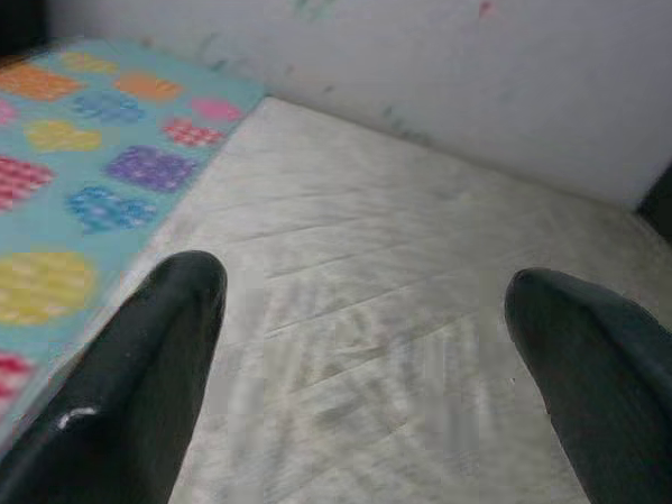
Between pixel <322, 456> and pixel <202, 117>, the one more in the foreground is pixel <322, 456>.
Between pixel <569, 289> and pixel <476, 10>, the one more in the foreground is pixel <569, 289>.
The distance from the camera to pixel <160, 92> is 42.1 inches.
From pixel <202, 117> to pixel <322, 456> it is 32.0 inches.
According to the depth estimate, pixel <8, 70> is 36.7 inches from the camera.
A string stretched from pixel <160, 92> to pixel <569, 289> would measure 45.2 inches.
